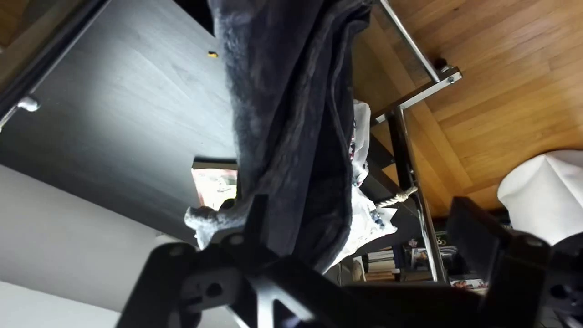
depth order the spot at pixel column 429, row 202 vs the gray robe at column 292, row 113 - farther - the spot at pixel column 429, row 202
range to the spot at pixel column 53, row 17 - 9 inches
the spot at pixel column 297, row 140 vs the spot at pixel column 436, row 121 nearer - the spot at pixel column 297, row 140
